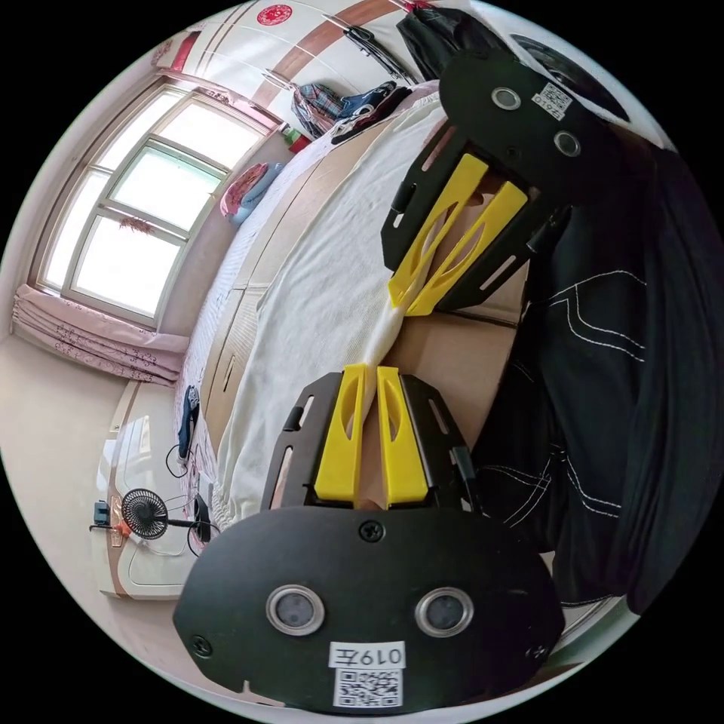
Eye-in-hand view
Let me know the depth of the spot at pixel x=198, y=314.
Options: 226cm | 423cm
Answer: 226cm
The spot at pixel x=391, y=182 is how far from the camera?
Options: 15cm | 33cm
Answer: 33cm
Report the depth value at the spot at pixel x=426, y=370.
Options: 49cm | 102cm | 23cm | 11cm
Answer: 23cm
Depth to the spot at pixel x=216, y=259, please.
Options: 110cm | 458cm | 225cm
Answer: 225cm
